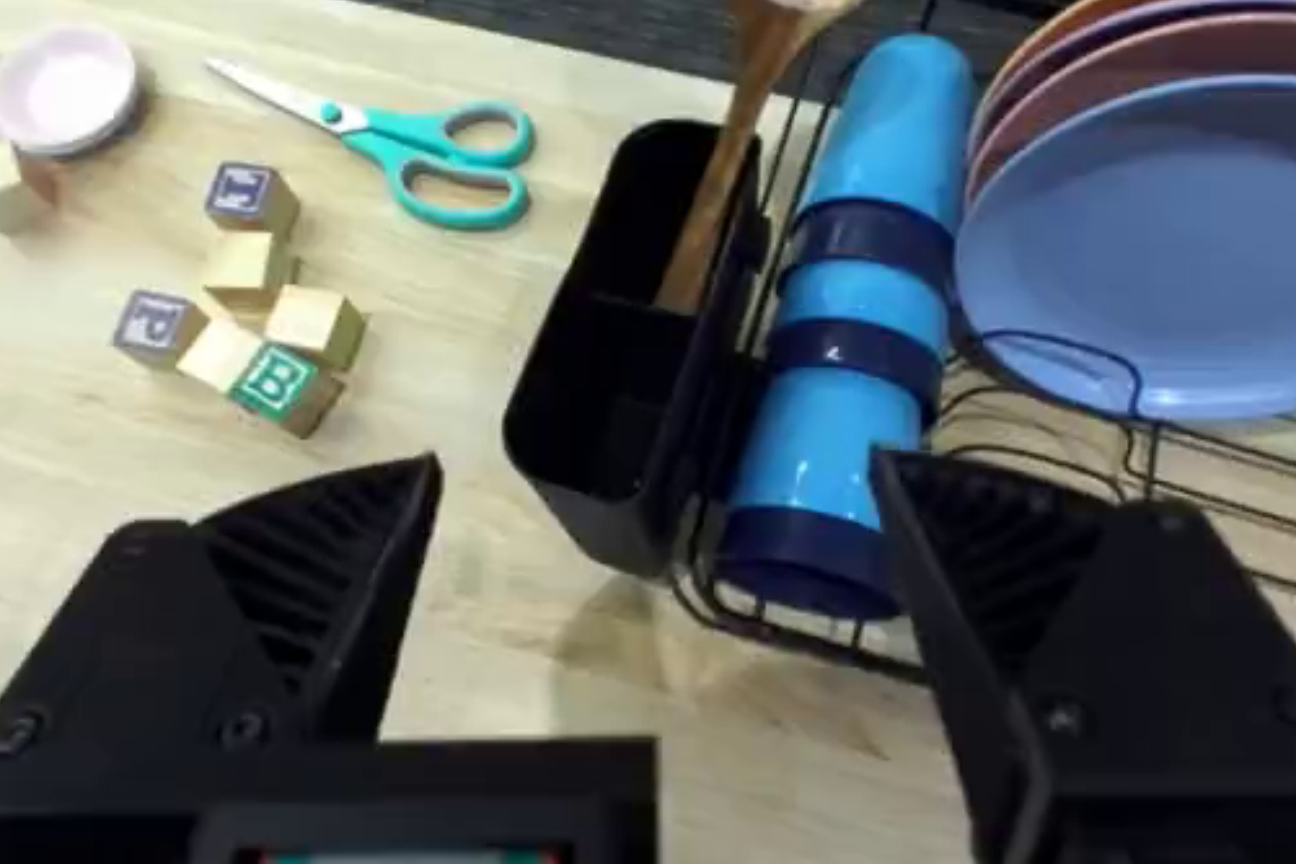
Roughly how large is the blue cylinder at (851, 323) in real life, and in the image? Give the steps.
True size ≈ 26.0 cm
Opposite edges: (806, 609), (898, 37)
Size in pixels = √((898 − 806)² + (609 − 37)²) = 579 px
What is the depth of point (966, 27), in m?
1.56
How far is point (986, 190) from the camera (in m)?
0.36
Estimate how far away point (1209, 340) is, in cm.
39.9
